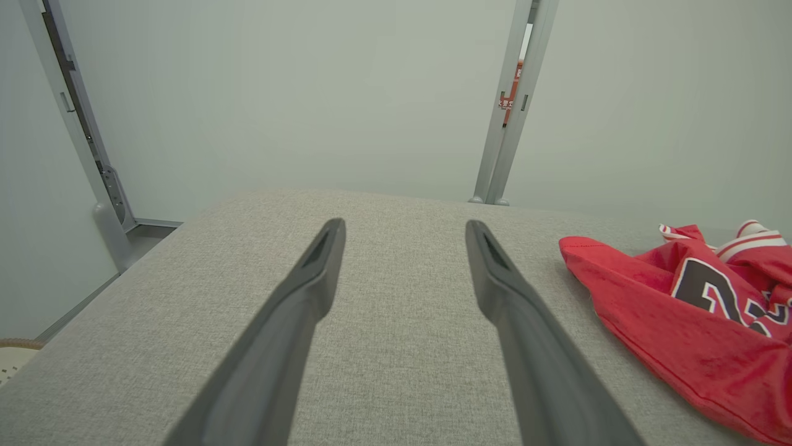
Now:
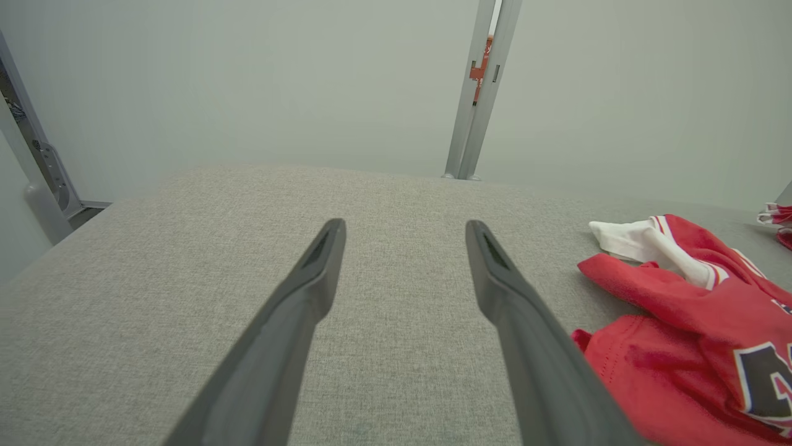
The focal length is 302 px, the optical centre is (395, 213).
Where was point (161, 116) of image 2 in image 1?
[212, 142]
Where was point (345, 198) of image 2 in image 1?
[389, 223]
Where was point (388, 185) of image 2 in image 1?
[427, 210]
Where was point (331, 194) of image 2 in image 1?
[377, 219]
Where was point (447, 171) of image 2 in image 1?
[475, 194]
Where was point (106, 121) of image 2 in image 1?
[163, 146]
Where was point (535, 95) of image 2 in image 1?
[564, 120]
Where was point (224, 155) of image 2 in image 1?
[268, 178]
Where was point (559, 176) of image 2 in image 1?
[589, 198]
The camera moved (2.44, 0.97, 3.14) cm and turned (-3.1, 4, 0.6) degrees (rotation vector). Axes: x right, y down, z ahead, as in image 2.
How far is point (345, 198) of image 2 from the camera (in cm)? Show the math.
Match in image 1: (389, 223)
Lens distortion: small
Corrected for the turn = (389, 223) rotated by (3.1, -4, -0.6) degrees = (368, 207)
Parallax in x = 368 - 345 = 23 px
Pixels from centre = 368 - 395 = -27 px
Depth = (focal length * move right - pixels from centre * move ahead) / parallax = (302 * 2.44 - (-27) * 3.14) / 23 = (736.88 - (-84.78)) / 23 = 821.66 / 23 = 35.7 cm
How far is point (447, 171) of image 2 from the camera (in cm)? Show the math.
Match in image 1: (475, 194)
Lens distortion: small
Corrected for the turn = (475, 194) rotated by (3.1, -4, -0.6) degrees = (453, 177)
Parallax in x = 453 - 447 = 6 px, too small to triangulate
Depth ≈ 76.5 cm
